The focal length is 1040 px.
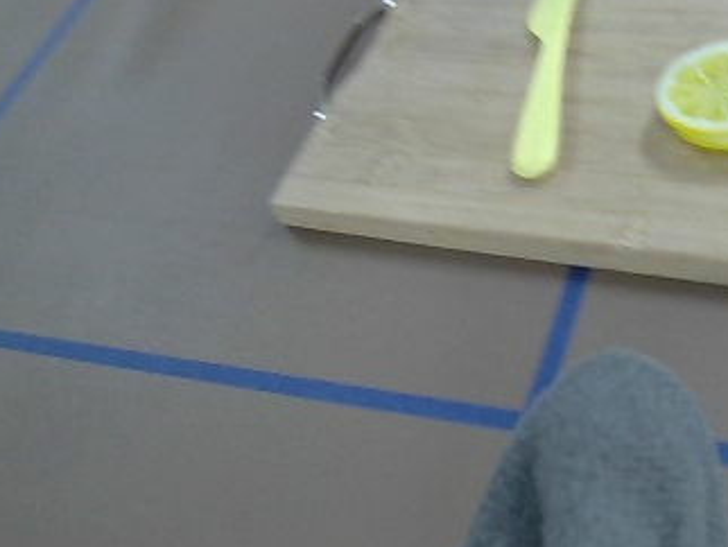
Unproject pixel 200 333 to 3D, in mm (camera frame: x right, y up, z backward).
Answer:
(-77, -29, -513)

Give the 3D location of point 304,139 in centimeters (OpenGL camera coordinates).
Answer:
(-3.1, 7.2, -57.6)

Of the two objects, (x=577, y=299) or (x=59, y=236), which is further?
(x=59, y=236)

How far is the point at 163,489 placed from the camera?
0.46m

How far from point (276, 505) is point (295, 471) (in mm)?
16

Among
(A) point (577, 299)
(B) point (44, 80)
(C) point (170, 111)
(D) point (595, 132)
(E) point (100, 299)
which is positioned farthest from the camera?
(B) point (44, 80)

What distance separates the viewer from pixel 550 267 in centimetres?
46.7

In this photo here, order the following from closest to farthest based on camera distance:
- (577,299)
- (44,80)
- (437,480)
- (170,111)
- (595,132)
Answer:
(437,480)
(577,299)
(595,132)
(170,111)
(44,80)

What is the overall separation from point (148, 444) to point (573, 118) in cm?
24.8

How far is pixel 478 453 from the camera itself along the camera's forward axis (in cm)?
41.9

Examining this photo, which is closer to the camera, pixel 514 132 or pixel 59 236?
pixel 514 132

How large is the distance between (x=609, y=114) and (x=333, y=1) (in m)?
0.22

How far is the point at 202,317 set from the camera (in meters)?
0.52

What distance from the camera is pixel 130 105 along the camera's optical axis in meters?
0.65

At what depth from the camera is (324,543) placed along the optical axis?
0.42 m

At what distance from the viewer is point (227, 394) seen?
0.48m

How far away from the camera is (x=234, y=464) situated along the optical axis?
457mm

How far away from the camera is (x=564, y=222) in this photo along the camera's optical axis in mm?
460

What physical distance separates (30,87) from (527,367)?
0.40 meters

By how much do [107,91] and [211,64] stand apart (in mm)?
67

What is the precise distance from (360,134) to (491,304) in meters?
0.13

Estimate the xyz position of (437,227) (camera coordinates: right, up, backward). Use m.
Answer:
(0.034, 0.021, -0.486)

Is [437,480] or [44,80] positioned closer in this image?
[437,480]
